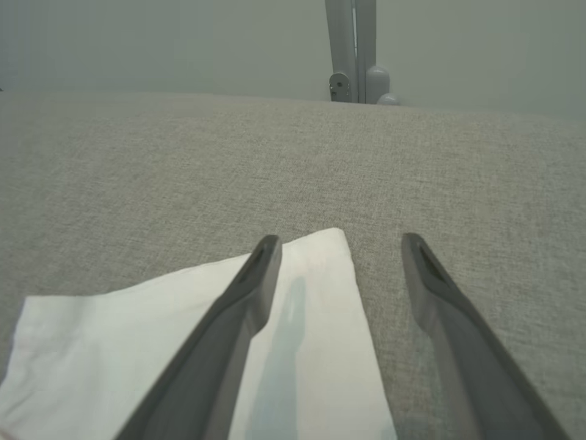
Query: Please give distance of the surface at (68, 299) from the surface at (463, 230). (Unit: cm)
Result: 17.9cm
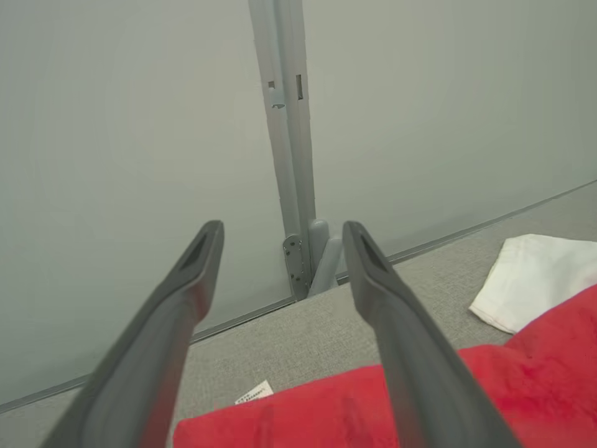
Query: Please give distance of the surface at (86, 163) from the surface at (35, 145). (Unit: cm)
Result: 4.8cm
